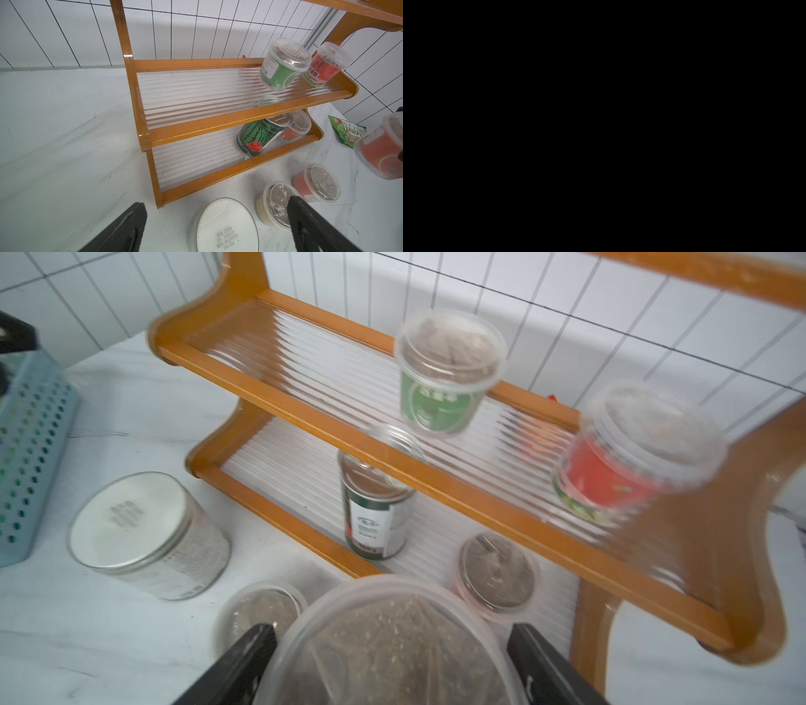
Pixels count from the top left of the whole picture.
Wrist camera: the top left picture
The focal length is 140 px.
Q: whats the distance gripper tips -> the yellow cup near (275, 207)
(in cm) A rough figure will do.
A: 22 cm
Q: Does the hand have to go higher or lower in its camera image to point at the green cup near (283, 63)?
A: up
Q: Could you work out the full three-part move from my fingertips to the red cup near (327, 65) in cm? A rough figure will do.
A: right by 24 cm, up by 6 cm, forward by 24 cm
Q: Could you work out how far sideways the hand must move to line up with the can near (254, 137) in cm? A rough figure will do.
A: right by 10 cm
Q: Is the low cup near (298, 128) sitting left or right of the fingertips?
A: right
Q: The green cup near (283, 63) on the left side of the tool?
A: no
